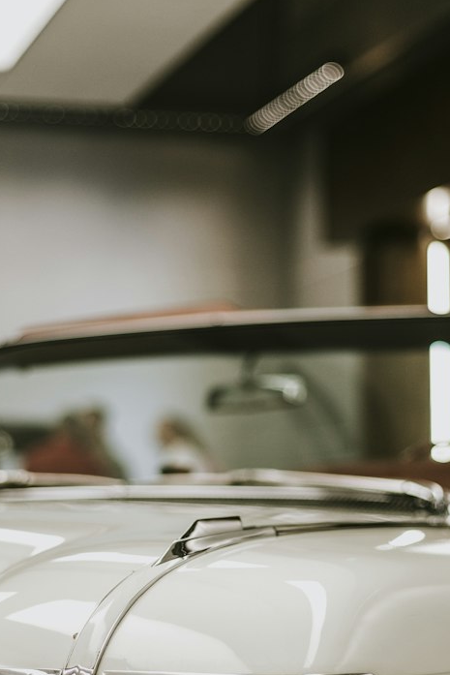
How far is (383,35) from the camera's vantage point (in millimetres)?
10549

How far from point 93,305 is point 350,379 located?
9905 millimetres

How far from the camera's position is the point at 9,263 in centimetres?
1261

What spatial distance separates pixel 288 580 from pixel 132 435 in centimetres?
243

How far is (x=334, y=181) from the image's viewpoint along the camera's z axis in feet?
42.0

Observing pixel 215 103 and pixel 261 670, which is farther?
pixel 215 103

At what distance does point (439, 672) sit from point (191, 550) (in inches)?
12.8

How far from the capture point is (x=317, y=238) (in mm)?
13060

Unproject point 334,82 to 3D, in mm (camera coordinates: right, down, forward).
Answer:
(868, -2020, 11784)

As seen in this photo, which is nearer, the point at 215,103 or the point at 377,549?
the point at 377,549

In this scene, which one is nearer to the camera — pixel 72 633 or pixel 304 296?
pixel 72 633

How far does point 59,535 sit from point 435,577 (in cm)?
50

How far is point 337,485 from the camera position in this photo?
2448 mm

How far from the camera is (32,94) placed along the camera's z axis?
12.2 metres

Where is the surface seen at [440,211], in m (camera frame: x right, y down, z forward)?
(1.70, -0.98, 11.59)

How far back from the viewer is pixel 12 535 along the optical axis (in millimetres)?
1880

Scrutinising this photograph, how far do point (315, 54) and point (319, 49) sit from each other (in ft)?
0.35

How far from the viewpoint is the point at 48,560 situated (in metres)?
1.67

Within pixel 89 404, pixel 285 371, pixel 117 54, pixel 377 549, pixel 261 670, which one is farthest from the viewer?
pixel 117 54

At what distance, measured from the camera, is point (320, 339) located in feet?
9.64

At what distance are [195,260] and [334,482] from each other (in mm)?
10822

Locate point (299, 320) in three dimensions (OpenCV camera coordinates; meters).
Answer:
(0.15, -0.03, 2.98)

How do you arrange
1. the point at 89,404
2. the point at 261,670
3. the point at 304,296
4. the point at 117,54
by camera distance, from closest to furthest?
the point at 261,670 < the point at 89,404 < the point at 117,54 < the point at 304,296
